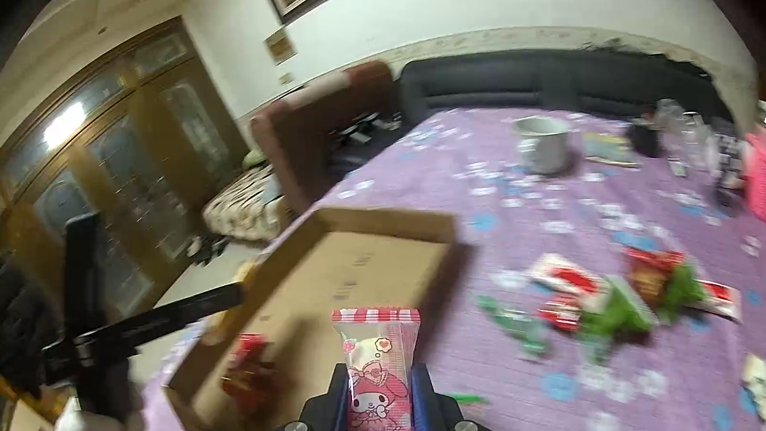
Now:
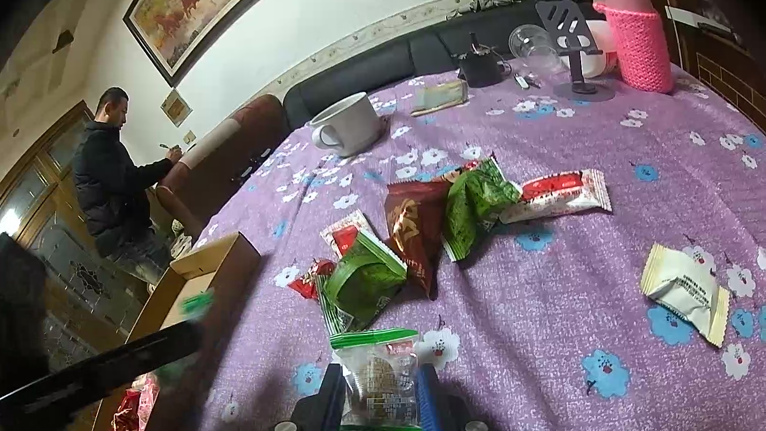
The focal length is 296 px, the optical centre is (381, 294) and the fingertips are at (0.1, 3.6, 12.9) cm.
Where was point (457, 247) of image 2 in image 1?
[663, 313]
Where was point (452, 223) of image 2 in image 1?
[669, 297]
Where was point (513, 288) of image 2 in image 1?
[690, 354]
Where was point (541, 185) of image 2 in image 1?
[708, 288]
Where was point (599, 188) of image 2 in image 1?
[734, 304]
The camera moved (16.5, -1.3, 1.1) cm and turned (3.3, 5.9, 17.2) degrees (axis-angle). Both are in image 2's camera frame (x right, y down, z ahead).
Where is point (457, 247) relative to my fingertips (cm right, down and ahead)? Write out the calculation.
Same point in image 1: (663, 313)
Lens distortion: too large to triangulate
Depth ~ 16.3 cm
Right of the camera ~ 4.3 cm
Down from the camera ~ -2.7 cm
Offset = (right, down, depth) - fingertips = (4.3, -2.7, 16.3) - (0.1, 3.6, 12.9) = (4.2, -6.3, 3.4) cm
Is that point where the fingertips would close? no
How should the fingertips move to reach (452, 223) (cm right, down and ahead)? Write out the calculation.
Same point in image 1: (669, 297)
Lens distortion: too large to triangulate
Depth ~ 16.3 cm
Right of the camera ~ 4.1 cm
Down from the camera ~ -4.1 cm
Offset = (right, down, depth) - fingertips = (4.1, -4.1, 16.3) - (0.1, 3.6, 12.9) = (4.0, -7.7, 3.4) cm
Is that point where the fingertips would close? no
